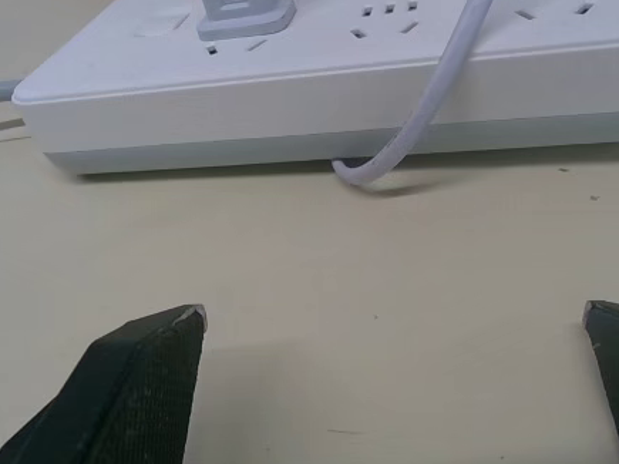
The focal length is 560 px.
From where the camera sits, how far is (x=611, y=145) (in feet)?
0.496

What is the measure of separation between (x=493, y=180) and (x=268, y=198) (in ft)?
0.210

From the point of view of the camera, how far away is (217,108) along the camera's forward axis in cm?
16.3

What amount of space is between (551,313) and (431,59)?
0.225ft

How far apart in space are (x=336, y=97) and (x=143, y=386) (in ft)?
0.330

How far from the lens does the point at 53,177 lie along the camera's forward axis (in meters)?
0.203

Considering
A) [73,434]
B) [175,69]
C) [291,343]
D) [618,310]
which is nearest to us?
[73,434]

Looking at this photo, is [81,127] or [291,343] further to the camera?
[81,127]

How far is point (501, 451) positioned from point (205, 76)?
12.3cm

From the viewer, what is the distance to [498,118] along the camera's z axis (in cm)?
14.4

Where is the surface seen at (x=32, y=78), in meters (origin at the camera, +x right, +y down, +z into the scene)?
(-0.089, -0.049, 0.189)

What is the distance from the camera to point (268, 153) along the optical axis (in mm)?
170

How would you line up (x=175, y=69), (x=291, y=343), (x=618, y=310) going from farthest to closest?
(x=175, y=69), (x=291, y=343), (x=618, y=310)

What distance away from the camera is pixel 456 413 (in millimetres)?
100

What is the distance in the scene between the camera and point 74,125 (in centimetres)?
17.8

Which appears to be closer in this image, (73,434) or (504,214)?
(73,434)

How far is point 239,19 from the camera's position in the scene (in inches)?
6.87

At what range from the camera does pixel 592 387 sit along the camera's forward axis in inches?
3.82

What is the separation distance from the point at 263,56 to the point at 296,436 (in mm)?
106

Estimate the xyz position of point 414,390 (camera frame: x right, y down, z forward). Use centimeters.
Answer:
(2.0, 3.1, 10.6)

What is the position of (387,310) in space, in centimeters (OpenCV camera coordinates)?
(1.7, 1.7, 12.2)

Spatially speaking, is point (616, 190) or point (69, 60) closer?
point (616, 190)
